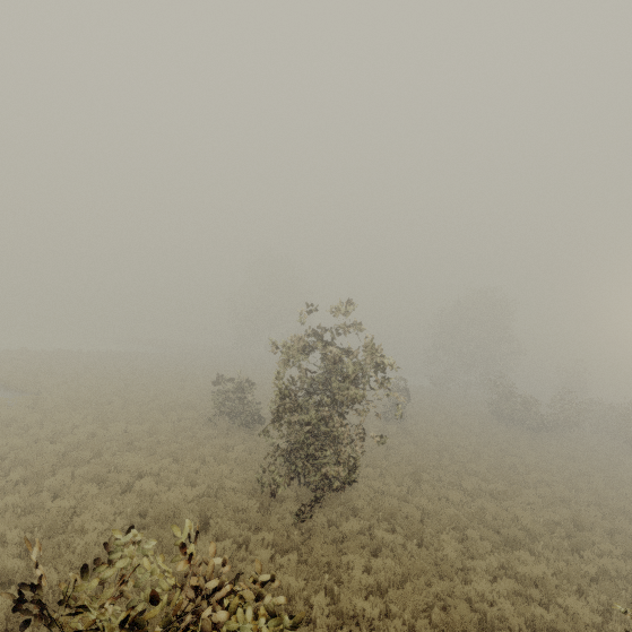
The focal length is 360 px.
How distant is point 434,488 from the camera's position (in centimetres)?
1607

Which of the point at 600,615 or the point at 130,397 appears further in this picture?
the point at 130,397

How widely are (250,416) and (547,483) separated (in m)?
15.9

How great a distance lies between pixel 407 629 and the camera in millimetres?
7954

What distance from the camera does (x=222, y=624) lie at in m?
3.53

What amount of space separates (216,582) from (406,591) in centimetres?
678

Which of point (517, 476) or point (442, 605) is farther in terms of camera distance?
point (517, 476)

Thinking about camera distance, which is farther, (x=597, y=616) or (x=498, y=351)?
(x=498, y=351)

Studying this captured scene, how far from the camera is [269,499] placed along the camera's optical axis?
11889 mm

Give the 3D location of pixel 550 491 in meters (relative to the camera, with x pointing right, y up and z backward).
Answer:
(10.61, -7.95, -16.73)

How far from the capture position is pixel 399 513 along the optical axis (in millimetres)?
12382

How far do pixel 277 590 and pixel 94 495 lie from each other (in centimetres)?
600

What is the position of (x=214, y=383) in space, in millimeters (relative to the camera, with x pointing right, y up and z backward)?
(-5458, -3651, -19582)

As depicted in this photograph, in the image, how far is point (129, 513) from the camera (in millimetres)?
10435

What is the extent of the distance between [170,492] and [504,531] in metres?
11.0

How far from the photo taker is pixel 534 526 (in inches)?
507

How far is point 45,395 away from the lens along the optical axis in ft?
65.6

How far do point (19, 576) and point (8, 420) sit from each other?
11030 mm

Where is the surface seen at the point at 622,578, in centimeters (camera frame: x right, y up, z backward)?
(904, -775, -1100)

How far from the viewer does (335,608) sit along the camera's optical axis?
8.26 m

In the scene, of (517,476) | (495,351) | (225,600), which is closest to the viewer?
(225,600)

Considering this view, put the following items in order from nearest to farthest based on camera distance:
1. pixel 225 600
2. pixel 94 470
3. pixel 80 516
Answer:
pixel 225 600, pixel 80 516, pixel 94 470
